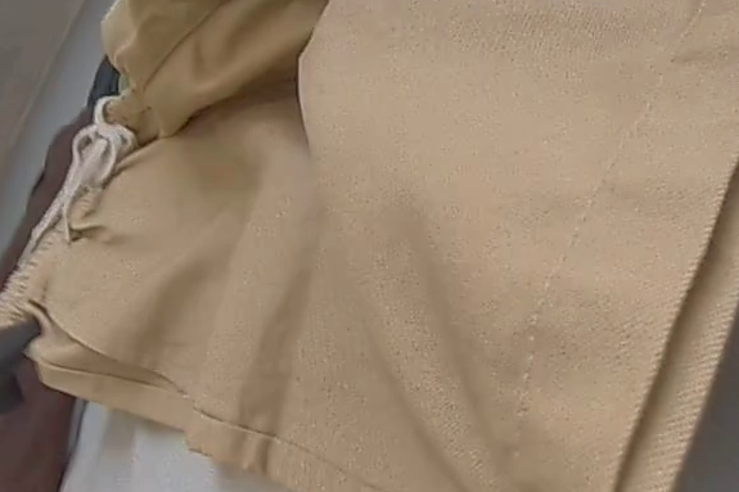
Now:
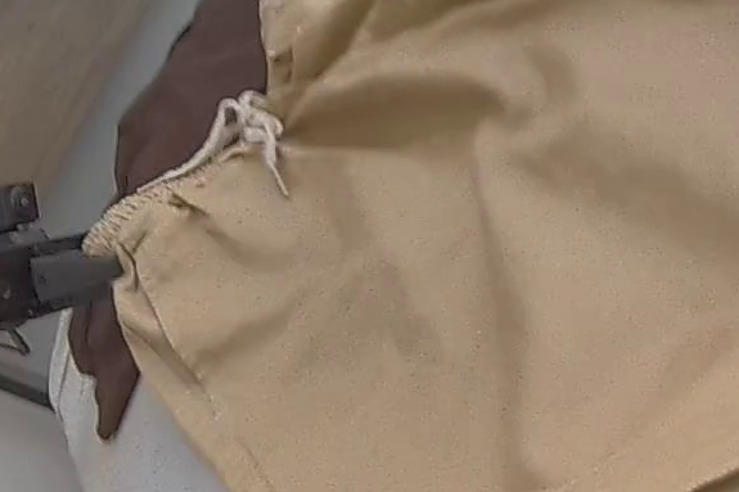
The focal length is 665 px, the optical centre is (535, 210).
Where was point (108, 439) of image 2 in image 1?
out of view
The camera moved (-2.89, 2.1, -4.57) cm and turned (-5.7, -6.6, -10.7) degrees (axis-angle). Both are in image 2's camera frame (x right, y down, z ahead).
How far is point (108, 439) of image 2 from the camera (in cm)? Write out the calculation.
Match in image 1: out of view, so can't triangulate
Estimated depth ≈ 47.2 cm
